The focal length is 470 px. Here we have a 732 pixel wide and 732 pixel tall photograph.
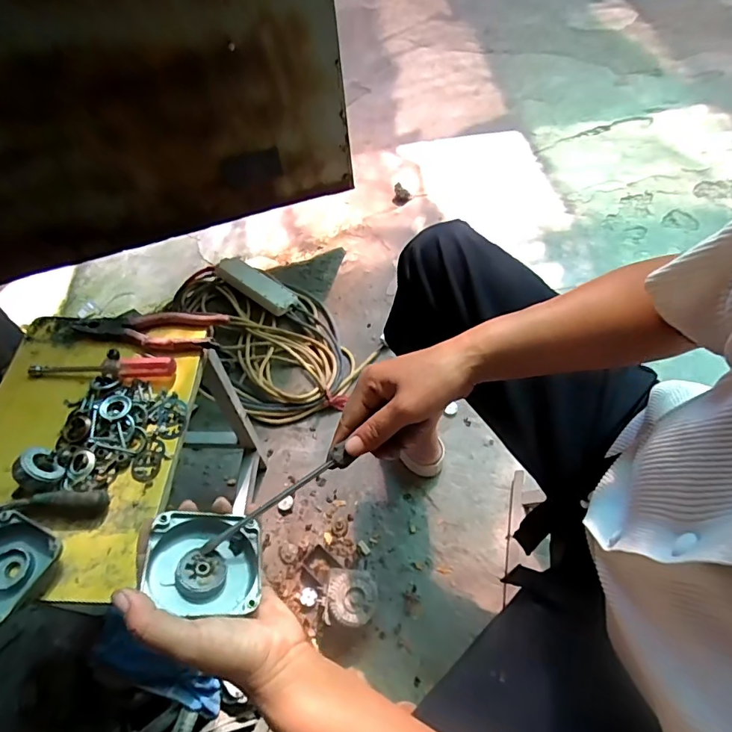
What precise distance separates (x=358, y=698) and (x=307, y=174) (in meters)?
1.061

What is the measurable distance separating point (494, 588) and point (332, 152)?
3.204 ft

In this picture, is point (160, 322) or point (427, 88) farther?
point (427, 88)

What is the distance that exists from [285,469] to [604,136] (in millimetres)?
1485

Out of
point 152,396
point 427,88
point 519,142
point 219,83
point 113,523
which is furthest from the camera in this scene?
point 427,88

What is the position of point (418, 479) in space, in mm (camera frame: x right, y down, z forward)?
(102, 222, 907)

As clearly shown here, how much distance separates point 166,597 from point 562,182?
4.764 feet

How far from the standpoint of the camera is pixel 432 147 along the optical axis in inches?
61.85

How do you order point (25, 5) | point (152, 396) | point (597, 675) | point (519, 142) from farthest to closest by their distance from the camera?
point (519, 142), point (25, 5), point (152, 396), point (597, 675)

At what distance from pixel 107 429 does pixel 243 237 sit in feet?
3.215

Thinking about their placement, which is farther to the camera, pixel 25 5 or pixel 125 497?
pixel 25 5

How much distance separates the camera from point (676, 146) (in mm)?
1449

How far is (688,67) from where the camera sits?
171.5 cm

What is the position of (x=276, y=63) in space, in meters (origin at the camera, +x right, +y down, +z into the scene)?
(-0.167, -0.566, 0.874)

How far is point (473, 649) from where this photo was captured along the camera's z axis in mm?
423

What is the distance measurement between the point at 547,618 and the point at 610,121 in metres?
1.681

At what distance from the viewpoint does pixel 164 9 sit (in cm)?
77.2

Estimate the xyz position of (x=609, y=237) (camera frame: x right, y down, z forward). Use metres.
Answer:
(0.650, -0.344, 1.247)

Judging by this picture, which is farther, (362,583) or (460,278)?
(362,583)

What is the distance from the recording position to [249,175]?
1.077m

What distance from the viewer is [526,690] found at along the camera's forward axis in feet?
1.278

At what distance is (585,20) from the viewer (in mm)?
1897

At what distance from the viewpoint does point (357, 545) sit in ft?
2.804
